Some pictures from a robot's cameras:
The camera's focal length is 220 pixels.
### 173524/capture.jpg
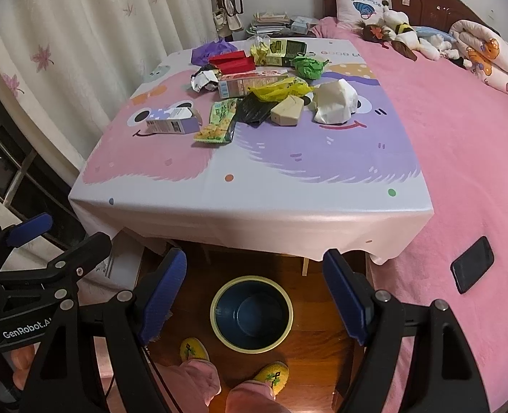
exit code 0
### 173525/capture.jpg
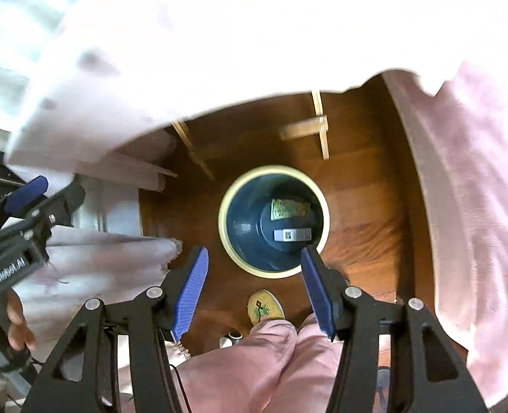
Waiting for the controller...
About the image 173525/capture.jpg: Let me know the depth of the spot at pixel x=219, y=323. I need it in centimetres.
72.9
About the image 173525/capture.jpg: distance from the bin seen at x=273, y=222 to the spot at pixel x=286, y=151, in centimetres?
23.4
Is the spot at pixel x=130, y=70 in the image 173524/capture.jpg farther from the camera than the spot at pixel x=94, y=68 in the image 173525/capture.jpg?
yes
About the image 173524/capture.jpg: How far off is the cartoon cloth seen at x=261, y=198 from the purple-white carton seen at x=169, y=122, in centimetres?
23.2
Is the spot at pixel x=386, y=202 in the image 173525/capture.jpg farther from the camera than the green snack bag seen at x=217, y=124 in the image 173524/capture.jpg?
yes
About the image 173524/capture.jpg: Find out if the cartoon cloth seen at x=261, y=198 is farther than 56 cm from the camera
no
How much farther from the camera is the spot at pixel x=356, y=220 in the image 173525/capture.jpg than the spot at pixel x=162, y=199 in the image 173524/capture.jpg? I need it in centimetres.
31.7
